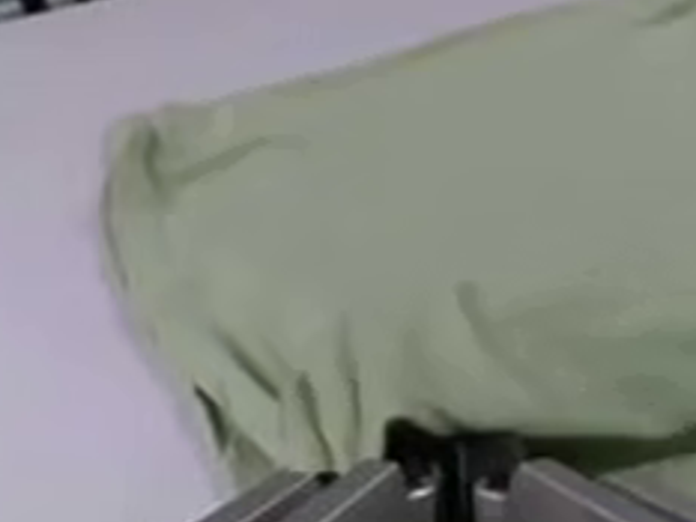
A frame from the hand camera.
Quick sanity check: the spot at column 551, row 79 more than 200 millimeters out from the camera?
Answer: Yes
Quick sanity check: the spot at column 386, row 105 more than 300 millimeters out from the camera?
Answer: Yes
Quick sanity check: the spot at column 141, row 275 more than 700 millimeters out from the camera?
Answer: No
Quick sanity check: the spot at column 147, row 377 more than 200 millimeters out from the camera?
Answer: Yes
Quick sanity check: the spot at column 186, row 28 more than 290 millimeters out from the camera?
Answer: Yes
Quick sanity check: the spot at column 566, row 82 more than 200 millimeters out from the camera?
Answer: Yes
